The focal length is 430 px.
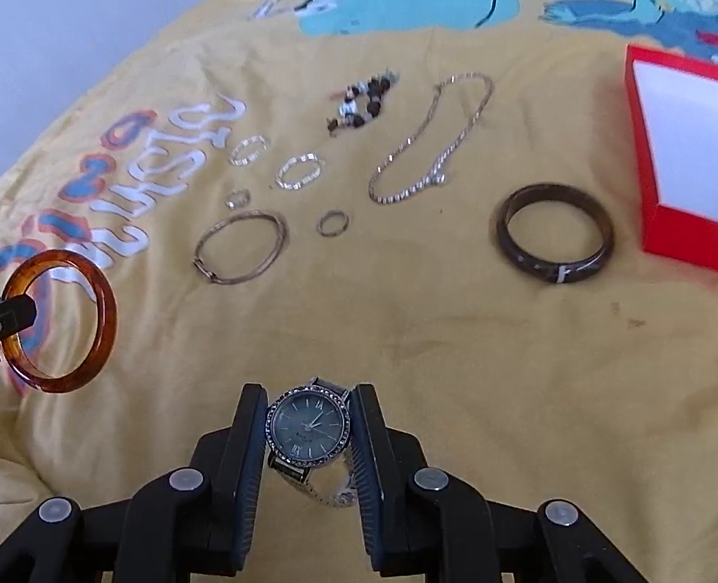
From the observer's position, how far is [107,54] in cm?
139.7

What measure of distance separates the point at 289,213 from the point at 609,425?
24.5cm

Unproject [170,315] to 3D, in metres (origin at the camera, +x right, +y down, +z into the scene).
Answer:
(-0.123, 0.016, 0.265)

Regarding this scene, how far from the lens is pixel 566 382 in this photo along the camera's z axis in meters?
0.187

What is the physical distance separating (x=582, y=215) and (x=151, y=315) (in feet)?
0.937

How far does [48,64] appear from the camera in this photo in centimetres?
115.4

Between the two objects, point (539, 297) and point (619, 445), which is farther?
point (539, 297)

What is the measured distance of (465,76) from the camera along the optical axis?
1.162ft

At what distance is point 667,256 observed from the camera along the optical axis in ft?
0.665

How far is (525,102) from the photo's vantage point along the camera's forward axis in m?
0.314

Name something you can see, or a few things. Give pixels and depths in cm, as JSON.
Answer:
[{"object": "watch", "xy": [309, 426], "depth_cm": 10.4}, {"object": "red box", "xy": [678, 237], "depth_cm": 19.0}]

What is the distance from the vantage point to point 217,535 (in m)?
0.064

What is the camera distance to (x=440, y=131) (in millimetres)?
317

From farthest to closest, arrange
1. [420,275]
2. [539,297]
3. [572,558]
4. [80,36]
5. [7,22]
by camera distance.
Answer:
[80,36] → [7,22] → [420,275] → [539,297] → [572,558]

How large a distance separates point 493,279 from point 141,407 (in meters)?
0.214

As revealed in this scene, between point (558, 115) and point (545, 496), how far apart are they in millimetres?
273

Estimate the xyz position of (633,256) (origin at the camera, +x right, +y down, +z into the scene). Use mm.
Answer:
(160, -20, 214)

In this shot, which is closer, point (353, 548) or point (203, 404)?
point (353, 548)
